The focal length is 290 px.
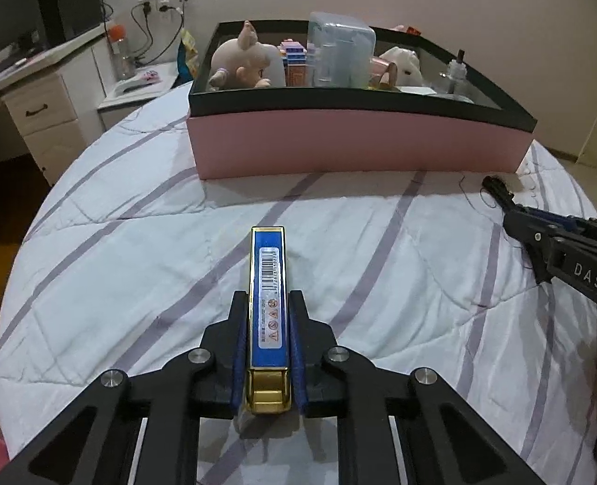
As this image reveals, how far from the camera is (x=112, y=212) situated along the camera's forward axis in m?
0.14

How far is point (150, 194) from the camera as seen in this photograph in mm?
156

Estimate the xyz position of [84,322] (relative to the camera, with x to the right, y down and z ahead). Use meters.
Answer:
(-0.097, 0.039, 0.103)

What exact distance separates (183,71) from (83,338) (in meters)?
1.15

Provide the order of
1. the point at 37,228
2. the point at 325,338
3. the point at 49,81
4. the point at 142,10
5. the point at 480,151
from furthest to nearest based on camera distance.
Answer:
1. the point at 142,10
2. the point at 49,81
3. the point at 480,151
4. the point at 37,228
5. the point at 325,338

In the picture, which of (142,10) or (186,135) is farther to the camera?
(142,10)

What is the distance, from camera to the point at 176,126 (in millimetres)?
204

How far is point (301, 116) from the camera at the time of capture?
0.15 metres

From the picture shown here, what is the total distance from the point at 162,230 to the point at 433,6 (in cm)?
156.1

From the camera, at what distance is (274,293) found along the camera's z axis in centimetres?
10.7

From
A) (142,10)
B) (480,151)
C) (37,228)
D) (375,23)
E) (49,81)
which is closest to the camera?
(37,228)

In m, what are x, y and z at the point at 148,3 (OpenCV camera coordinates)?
(-0.594, -1.001, 0.765)

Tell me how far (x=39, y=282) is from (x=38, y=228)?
0.05 meters

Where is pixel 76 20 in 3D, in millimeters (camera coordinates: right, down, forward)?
(-774, -799, 560)

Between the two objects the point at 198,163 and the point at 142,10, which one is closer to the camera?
the point at 198,163

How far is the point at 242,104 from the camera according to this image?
138 mm

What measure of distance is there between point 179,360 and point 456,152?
211 mm

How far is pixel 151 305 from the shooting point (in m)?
0.11

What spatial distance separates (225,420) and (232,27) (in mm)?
367

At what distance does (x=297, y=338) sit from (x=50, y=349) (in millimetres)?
116

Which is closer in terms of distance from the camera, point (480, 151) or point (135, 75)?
point (480, 151)

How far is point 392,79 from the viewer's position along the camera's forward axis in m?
0.23

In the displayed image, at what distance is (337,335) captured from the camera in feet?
0.38
